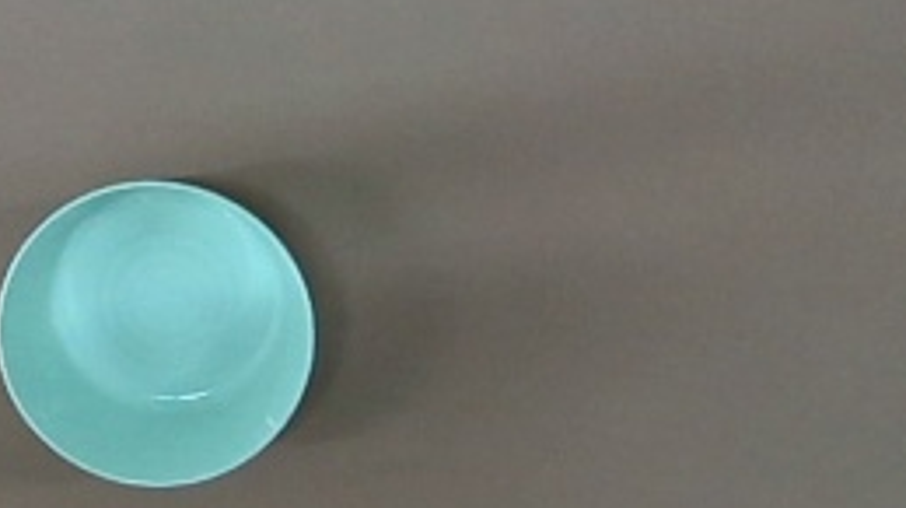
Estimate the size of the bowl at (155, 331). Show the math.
True span ≈ 12.4 cm
Edges: (43, 222), (268, 447)
Span in the image = √((268 − 43)² + (447 − 222)²) = 318 px
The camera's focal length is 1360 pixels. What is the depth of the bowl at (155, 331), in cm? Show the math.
Depth = focal length × true span / span in the image = 1360 × 12.4 / 318 = 53.0 cm
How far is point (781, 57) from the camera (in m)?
0.532
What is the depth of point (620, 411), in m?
0.565
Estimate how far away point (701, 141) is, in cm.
54.0
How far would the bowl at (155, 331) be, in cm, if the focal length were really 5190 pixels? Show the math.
Depth = focal length × true span / span in the image = 5190 × 12.4 / 318 = 202.4 cm
